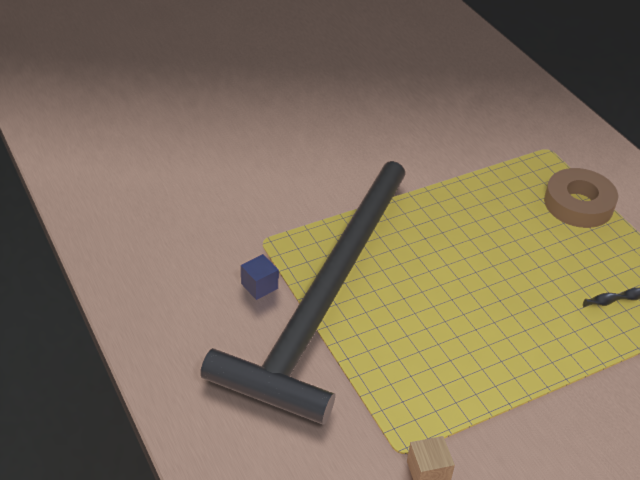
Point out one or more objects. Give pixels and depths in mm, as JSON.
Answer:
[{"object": "cube", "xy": [430, 459], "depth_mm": 708}]

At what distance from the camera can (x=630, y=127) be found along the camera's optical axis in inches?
90.42

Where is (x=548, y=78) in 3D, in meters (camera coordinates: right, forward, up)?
(0.275, 1.126, 0.194)

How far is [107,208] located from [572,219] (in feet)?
1.520

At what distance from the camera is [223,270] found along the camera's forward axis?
87.8cm

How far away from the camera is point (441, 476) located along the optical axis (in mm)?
712

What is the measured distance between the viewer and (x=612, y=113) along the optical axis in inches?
91.95

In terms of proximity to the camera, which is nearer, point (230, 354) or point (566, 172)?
point (230, 354)

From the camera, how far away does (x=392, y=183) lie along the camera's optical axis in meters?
0.942

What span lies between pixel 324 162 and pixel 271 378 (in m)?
0.312

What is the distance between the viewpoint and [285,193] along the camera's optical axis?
3.148 feet

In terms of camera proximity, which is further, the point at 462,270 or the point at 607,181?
the point at 607,181

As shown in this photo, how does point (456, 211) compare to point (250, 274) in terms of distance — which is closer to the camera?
point (250, 274)

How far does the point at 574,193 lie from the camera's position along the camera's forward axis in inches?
38.23

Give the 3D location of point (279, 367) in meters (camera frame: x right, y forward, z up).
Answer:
(-0.033, 0.768, -0.105)

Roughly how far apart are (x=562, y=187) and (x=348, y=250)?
242 mm

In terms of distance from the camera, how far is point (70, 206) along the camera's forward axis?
934mm

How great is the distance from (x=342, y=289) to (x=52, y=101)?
427 millimetres
